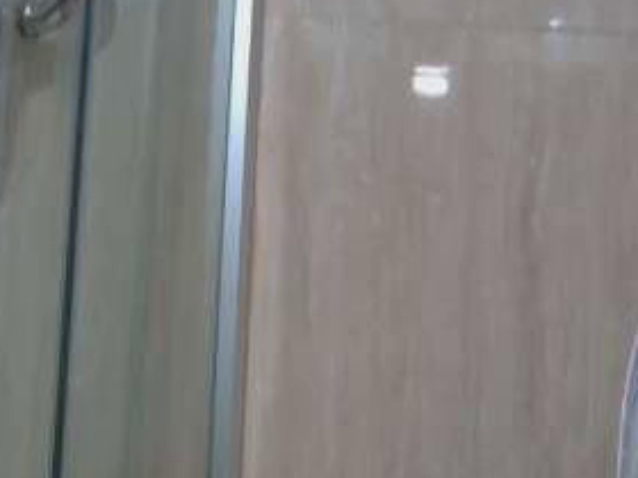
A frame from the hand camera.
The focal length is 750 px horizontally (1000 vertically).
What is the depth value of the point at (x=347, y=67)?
roughly 98.8 centimeters
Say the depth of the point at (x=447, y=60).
roughly 96.4 centimeters
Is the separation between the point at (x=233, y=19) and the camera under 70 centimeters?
no
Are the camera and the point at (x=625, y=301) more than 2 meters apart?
no
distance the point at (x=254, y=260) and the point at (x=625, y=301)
roughly 47.7 centimeters
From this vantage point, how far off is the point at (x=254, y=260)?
roughly 98.0 centimeters
